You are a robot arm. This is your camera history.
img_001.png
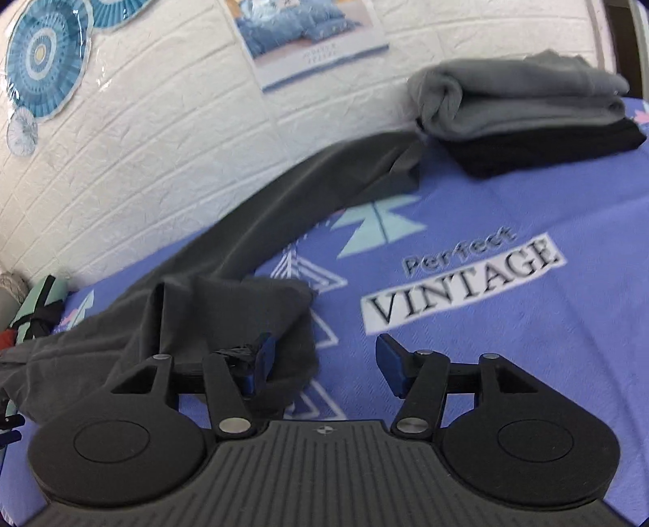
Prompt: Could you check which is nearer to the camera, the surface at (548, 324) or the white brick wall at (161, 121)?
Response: the surface at (548, 324)

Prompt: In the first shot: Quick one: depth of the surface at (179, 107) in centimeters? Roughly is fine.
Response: 41 cm

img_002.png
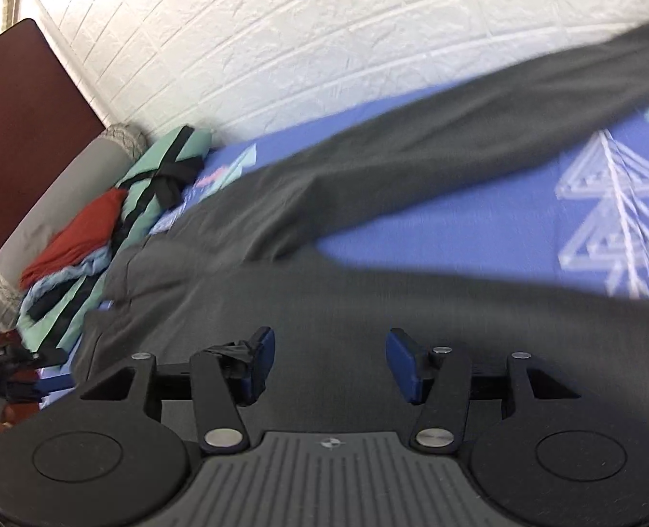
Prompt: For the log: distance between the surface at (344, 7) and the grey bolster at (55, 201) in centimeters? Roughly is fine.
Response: 73 cm

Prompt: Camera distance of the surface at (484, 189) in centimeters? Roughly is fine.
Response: 24 cm

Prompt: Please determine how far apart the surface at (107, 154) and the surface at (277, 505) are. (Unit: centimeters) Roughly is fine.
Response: 94 cm

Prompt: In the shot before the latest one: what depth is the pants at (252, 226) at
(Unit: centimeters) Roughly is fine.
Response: 33 cm

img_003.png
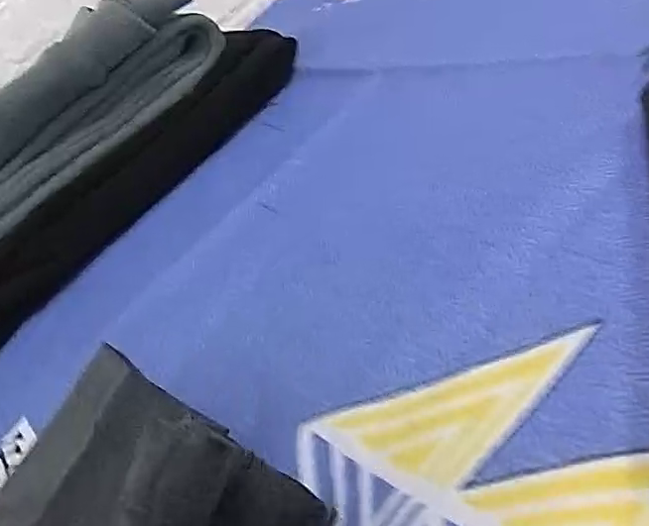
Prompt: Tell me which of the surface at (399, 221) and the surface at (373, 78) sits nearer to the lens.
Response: the surface at (399, 221)

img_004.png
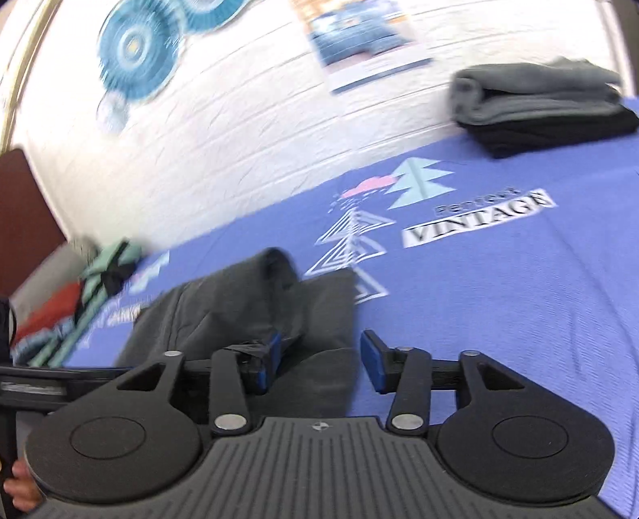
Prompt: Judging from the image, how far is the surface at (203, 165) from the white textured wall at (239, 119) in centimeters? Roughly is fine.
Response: 15 cm

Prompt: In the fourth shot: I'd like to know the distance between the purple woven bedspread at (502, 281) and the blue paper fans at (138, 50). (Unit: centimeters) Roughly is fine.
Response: 82 cm

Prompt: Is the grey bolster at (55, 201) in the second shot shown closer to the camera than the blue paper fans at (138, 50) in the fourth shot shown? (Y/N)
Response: N

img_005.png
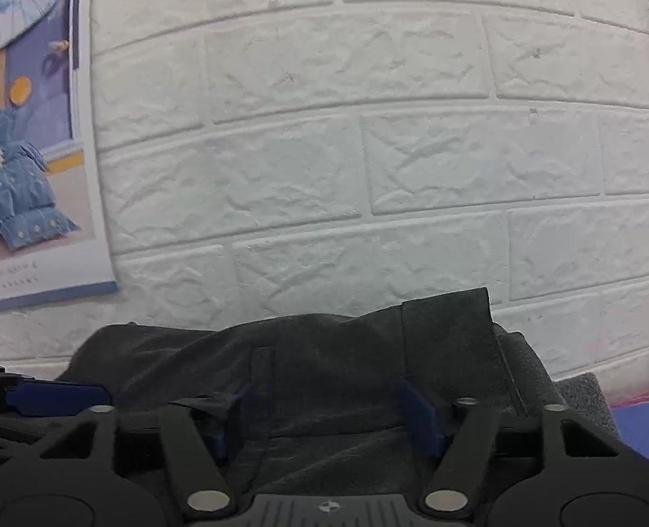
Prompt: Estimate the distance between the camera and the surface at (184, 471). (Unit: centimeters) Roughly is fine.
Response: 6 cm

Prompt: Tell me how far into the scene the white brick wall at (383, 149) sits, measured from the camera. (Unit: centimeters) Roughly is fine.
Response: 26 cm

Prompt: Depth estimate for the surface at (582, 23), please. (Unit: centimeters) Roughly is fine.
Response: 23 cm

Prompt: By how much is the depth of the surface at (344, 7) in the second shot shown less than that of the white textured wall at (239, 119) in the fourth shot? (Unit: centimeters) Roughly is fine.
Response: 17 cm

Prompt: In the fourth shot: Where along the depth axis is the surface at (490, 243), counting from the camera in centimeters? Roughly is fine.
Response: 24 cm

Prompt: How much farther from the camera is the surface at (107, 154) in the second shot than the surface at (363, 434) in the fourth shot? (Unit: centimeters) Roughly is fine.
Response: 70 cm

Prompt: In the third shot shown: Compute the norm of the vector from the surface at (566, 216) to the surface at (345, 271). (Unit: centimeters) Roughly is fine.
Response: 8 cm

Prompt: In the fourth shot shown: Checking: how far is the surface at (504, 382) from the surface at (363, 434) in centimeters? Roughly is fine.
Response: 5 cm

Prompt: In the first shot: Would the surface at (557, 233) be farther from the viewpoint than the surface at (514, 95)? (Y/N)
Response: N

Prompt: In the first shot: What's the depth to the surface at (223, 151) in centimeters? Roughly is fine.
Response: 46 cm

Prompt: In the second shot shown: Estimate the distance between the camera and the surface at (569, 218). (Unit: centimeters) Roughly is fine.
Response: 18 cm

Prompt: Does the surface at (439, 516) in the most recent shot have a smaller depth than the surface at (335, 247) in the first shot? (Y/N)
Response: Y

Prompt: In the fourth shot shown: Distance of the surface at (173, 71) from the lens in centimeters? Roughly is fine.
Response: 53 cm

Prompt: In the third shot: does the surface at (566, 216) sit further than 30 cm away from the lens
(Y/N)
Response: N

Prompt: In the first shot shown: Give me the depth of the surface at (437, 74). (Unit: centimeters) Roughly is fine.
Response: 22 cm

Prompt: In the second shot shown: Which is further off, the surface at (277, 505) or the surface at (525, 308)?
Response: the surface at (525, 308)

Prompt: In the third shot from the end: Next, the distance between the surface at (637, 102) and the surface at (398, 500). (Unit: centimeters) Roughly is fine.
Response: 14 cm

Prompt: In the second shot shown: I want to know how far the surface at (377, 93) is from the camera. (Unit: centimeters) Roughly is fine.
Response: 51 cm

